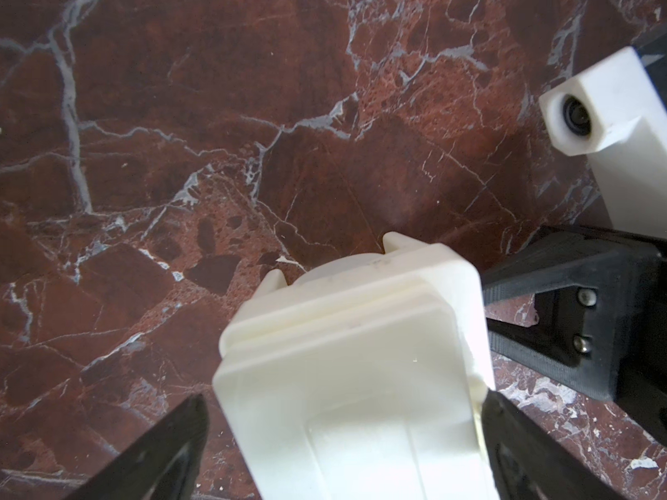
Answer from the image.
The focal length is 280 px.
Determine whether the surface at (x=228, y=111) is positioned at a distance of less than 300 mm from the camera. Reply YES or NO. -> YES
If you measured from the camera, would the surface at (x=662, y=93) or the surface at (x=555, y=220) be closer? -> the surface at (x=662, y=93)
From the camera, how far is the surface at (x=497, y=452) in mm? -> 83 mm
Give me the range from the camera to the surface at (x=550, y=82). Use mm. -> 165 mm
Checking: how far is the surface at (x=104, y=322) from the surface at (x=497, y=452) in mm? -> 207 mm
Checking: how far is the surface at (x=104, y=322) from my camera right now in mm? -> 172 mm
